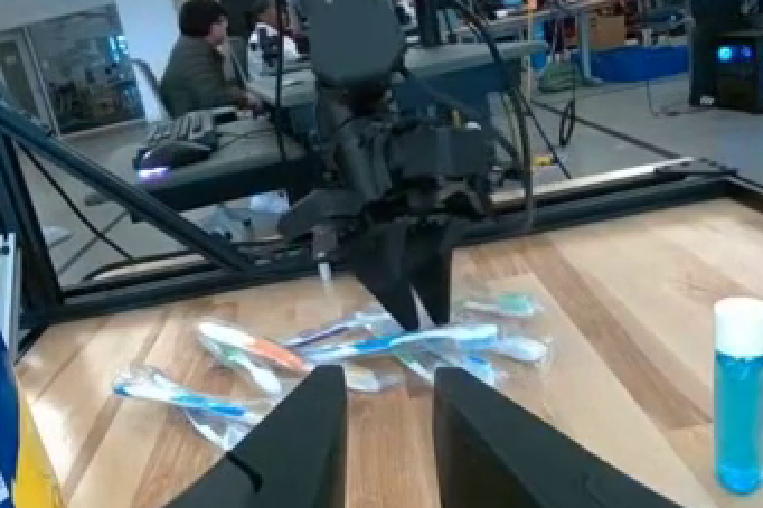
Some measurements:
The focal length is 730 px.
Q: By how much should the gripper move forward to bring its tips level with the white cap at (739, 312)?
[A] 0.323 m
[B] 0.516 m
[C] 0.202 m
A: C
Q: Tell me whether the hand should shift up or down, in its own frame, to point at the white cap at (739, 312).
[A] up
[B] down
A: B
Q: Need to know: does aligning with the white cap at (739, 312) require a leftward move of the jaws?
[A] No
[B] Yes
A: A
